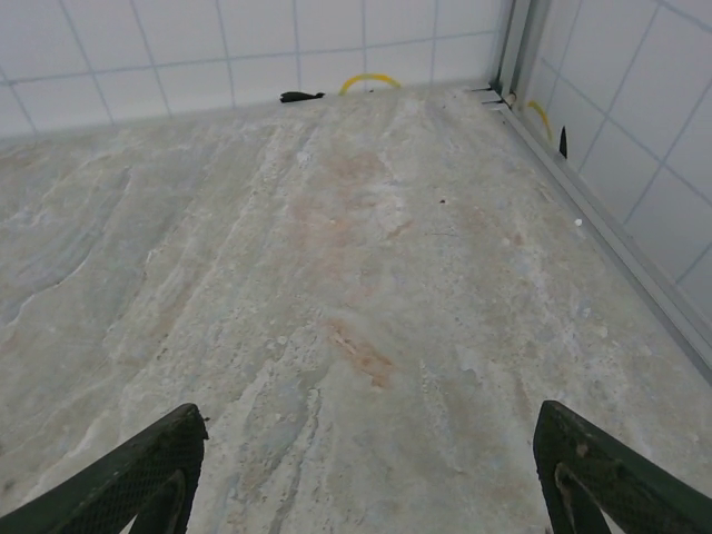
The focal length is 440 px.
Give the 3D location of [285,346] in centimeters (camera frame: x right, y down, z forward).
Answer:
(-4.5, 4.7, 26.2)

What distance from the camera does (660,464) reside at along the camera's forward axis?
213mm

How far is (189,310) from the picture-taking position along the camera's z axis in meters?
0.281

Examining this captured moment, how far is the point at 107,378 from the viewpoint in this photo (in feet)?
0.820

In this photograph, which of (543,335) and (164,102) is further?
(164,102)

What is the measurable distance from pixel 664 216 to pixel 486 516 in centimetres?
28.0

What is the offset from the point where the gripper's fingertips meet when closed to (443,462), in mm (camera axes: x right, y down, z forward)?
(39, 62, 121)

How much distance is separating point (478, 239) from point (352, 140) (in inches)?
6.36

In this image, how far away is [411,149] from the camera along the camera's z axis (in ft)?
1.291

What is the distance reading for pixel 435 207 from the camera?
34.2cm

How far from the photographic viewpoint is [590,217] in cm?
33.8

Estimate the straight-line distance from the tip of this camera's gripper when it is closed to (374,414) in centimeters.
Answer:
14.5

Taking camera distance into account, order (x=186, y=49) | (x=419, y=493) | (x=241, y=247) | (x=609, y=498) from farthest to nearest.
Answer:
1. (x=186, y=49)
2. (x=241, y=247)
3. (x=419, y=493)
4. (x=609, y=498)

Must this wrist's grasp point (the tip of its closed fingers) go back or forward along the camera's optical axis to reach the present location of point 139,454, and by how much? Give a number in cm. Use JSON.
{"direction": "back", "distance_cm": 2.5}

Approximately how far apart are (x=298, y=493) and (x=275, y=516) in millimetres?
14

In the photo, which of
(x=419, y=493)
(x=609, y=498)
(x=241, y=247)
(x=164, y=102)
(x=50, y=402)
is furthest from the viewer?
(x=164, y=102)

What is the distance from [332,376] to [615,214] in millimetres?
312

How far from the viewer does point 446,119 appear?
1.401 feet

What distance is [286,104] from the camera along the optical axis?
487 millimetres

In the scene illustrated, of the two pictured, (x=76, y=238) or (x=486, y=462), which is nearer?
(x=486, y=462)

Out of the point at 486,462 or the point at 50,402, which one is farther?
the point at 50,402

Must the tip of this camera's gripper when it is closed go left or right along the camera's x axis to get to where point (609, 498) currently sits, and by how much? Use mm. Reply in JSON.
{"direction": "right", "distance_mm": 37}

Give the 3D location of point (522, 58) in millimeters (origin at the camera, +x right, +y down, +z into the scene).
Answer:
(181, -233, 480)

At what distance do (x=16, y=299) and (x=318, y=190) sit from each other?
226mm

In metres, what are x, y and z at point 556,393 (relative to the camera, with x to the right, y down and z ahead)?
(0.108, 0.069, 0.238)

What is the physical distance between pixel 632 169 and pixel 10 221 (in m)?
0.514

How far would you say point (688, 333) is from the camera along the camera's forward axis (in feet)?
0.862
